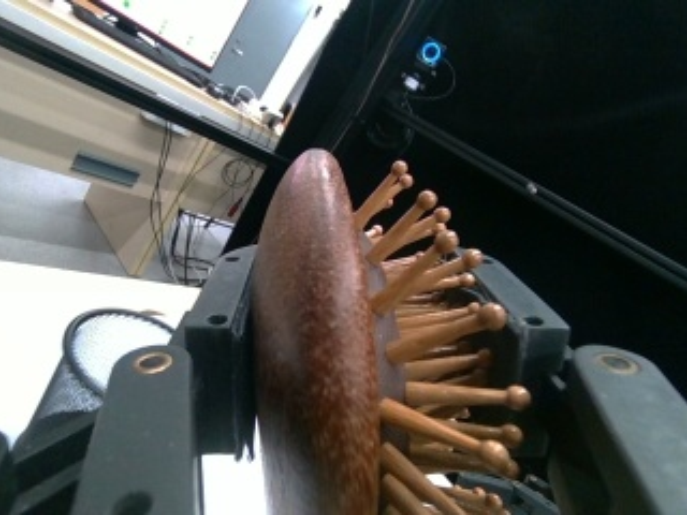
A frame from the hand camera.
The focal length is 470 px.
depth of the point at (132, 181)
59.0 in
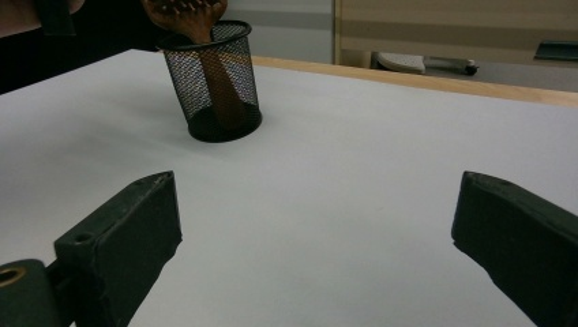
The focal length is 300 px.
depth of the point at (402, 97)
14.0 in
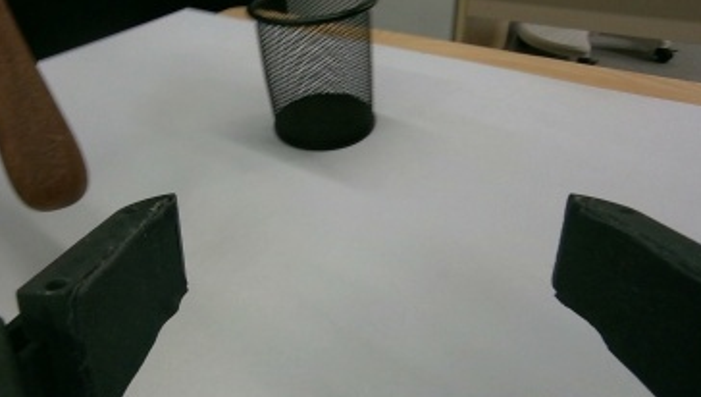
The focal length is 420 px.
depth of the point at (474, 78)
15.6 in
